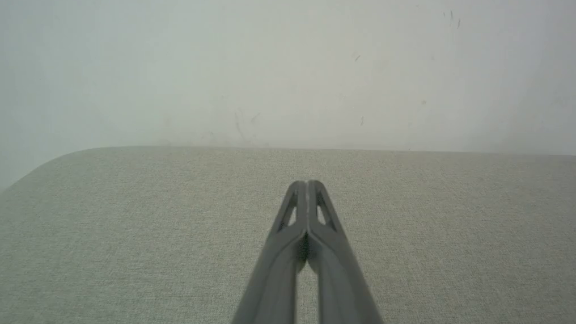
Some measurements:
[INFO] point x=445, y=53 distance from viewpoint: 0.503 meters
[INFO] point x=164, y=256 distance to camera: 0.265 meters
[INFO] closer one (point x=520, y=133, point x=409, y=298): point x=409, y=298
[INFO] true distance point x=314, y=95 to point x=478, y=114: 0.368 meters
